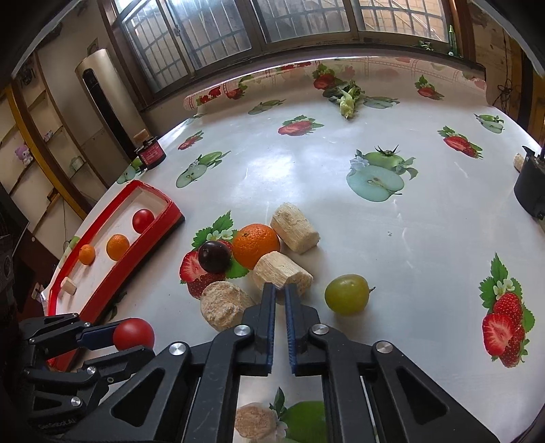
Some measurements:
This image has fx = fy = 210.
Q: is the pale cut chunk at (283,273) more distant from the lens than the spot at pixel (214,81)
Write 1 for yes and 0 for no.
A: 0
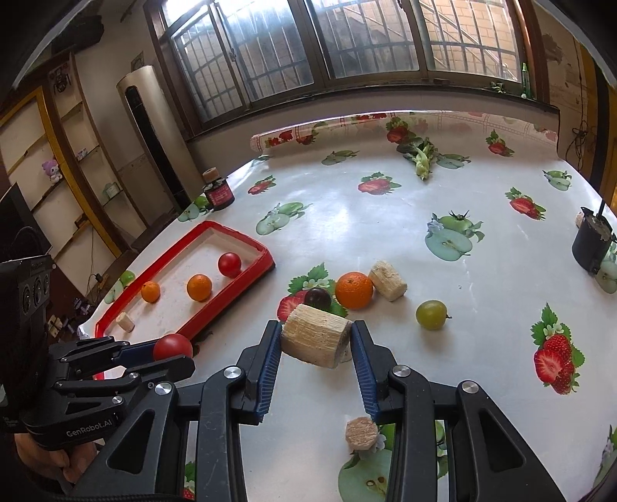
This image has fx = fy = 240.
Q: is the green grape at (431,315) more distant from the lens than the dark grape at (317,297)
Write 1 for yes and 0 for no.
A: 0
